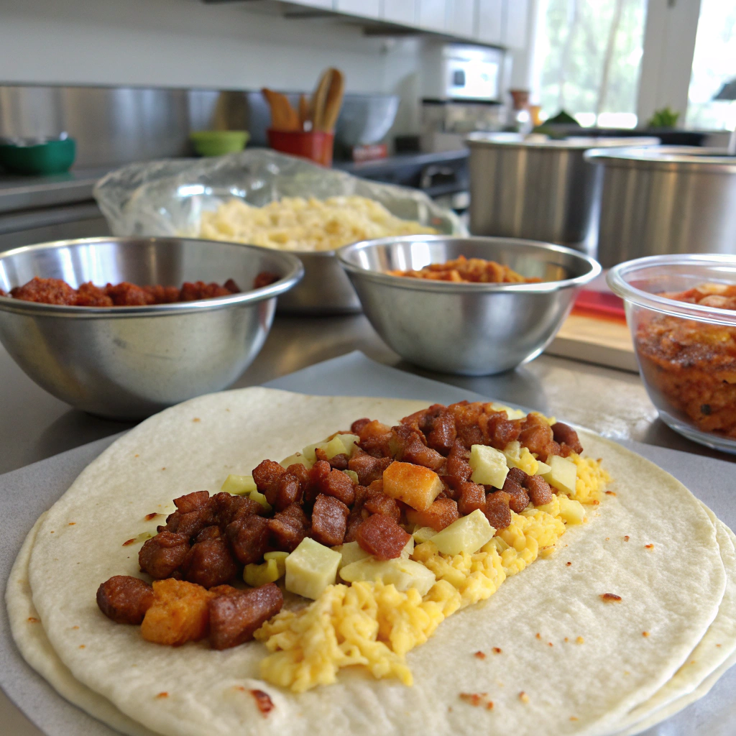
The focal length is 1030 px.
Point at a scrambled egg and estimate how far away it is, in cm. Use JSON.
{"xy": [408, 614], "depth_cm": 37.6}
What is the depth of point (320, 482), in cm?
42.0
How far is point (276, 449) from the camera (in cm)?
49.5
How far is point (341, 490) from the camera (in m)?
0.418
